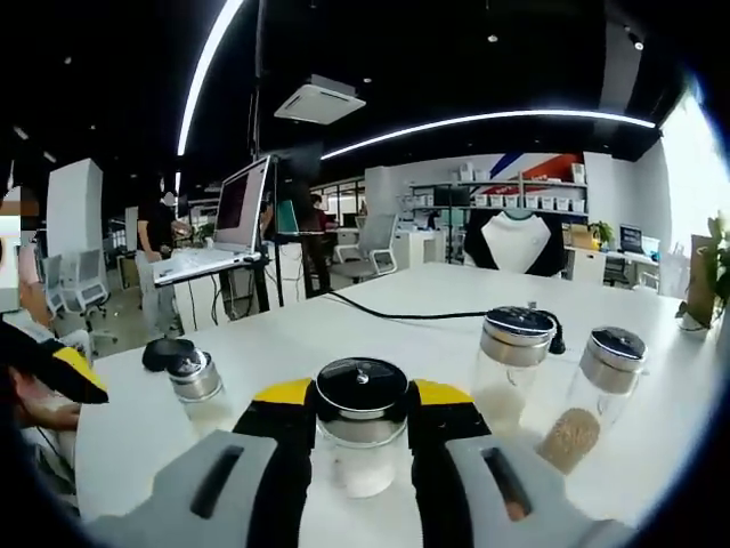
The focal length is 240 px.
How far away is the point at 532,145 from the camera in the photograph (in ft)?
11.472

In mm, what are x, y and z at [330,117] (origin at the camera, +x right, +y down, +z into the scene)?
(-447, -2235, 2907)

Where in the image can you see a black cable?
(422, 315)

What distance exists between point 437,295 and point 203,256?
0.643m

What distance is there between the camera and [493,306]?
0.488m

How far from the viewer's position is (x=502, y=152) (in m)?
4.039

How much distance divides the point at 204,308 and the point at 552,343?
2016 millimetres

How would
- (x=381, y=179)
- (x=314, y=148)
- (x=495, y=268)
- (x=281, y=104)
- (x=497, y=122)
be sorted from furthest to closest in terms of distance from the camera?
(x=381, y=179), (x=497, y=122), (x=281, y=104), (x=314, y=148), (x=495, y=268)

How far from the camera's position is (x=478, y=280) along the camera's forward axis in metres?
0.724

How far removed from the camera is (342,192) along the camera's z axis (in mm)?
5920

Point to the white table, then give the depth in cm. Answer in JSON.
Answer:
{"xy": [376, 331], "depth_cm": 40.8}

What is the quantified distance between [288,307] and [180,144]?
14.346 feet

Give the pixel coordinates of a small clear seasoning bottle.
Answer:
(361, 438)

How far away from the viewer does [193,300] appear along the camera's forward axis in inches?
59.88

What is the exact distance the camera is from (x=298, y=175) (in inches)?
68.45

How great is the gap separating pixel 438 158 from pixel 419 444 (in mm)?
5905

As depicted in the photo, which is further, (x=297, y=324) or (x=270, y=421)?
(x=297, y=324)

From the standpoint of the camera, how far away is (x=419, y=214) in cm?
540.4

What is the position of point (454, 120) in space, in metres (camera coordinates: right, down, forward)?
(1.428, -2.342, 2.951)

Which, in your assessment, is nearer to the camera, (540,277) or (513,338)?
(513,338)
